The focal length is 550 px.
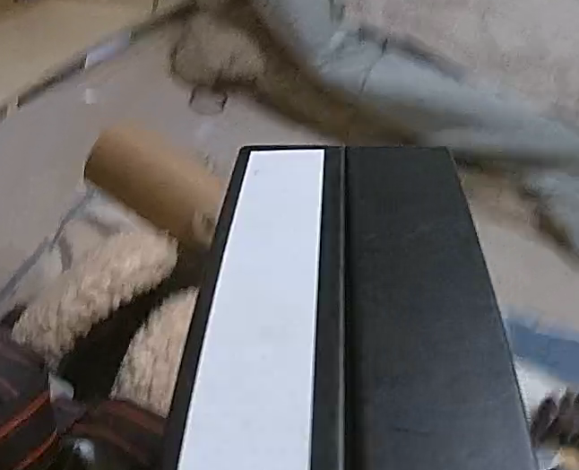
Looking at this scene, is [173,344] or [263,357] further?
[173,344]

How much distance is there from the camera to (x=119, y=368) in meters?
0.197

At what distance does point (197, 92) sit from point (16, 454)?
0.624 m

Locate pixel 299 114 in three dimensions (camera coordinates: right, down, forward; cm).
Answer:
(1.2, -16.1, 72.3)

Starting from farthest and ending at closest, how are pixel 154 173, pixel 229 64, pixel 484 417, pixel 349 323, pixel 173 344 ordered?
1. pixel 229 64
2. pixel 154 173
3. pixel 173 344
4. pixel 349 323
5. pixel 484 417

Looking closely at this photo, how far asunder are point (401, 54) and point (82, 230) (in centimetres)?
42.8

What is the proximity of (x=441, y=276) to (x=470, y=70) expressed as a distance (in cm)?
59.4

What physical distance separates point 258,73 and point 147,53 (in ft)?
0.676

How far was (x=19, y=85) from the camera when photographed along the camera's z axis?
1.962 ft

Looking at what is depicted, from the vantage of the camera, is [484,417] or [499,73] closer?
[484,417]

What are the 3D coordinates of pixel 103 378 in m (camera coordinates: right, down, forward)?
(-0.074, 0.054, 0.203)

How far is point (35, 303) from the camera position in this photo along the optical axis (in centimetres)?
20.6

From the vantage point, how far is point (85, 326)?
0.667 feet

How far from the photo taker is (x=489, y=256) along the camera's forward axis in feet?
2.025

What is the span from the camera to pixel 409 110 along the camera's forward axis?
0.643m

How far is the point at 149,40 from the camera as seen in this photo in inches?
32.24

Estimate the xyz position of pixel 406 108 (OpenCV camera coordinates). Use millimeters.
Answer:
(136, -154, 640)

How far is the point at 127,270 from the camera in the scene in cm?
22.0

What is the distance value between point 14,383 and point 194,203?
12.0 cm

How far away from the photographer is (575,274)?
634 millimetres

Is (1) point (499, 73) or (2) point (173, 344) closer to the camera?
(2) point (173, 344)

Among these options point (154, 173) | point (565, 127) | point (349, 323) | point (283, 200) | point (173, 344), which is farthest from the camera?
point (565, 127)

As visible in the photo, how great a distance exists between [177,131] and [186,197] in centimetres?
40.9
